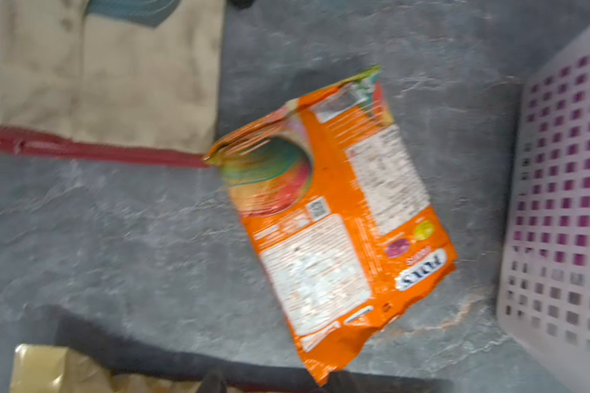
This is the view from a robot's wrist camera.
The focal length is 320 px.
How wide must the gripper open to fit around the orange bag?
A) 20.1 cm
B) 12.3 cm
B

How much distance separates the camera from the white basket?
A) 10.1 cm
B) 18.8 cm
B

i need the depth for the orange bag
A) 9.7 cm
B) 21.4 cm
B

